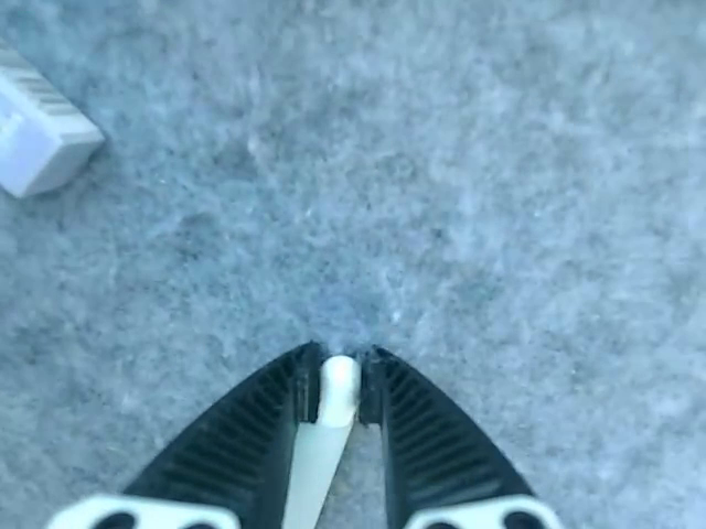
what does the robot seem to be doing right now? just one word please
grasping
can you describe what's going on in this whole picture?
two black ridged gripper fingers come in from the bottom, with a thin white stick-like object with a rounded tip between them. a white block with ridges on one side is partly visible at the upper left. the rest of the view is a mottled bluish-grey surface.
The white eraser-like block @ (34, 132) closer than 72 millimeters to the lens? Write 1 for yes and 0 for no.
0
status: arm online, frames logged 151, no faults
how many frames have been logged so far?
151 frames have been logged.
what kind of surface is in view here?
it's a mottled bluish-grey surface that looks a bit like stone.
